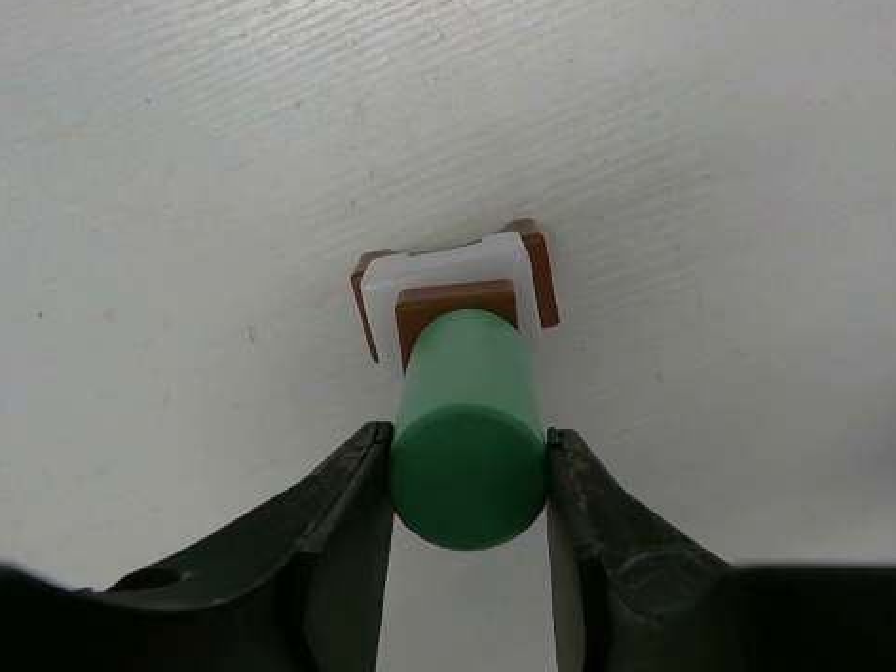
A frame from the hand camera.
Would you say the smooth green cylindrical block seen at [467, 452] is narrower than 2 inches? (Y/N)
Y
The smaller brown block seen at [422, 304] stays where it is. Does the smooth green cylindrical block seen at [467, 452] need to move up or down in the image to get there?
up
